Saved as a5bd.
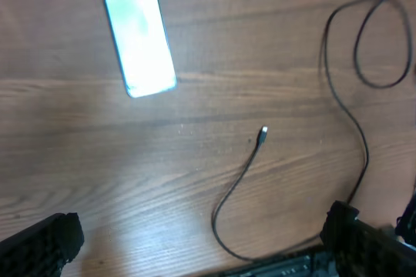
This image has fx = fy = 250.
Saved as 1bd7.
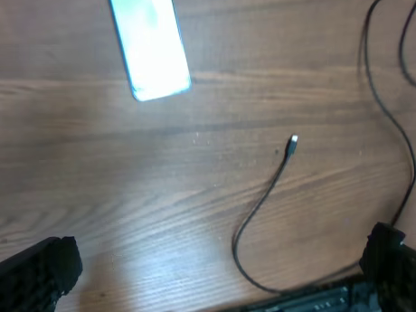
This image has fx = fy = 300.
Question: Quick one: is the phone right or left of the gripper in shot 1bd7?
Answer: left

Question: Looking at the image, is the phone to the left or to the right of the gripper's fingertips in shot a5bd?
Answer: left

